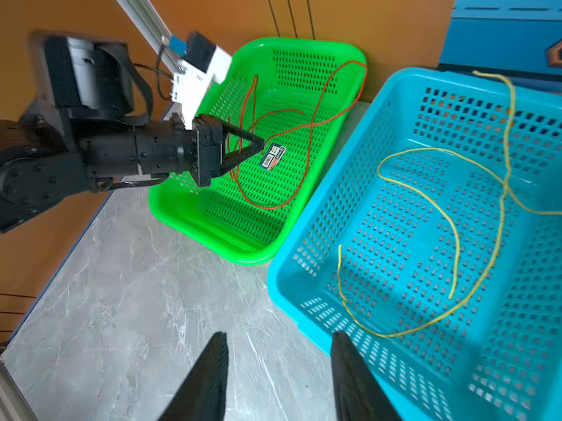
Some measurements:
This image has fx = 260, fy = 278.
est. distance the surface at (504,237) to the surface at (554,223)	2.1 inches
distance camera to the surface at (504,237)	13.2 inches
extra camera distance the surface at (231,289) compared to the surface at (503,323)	5.7 inches
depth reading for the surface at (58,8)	18.4 inches
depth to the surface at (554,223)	11.4 inches
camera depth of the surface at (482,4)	11.9 inches
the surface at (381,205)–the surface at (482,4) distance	10.4 inches
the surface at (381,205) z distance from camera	15.8 inches
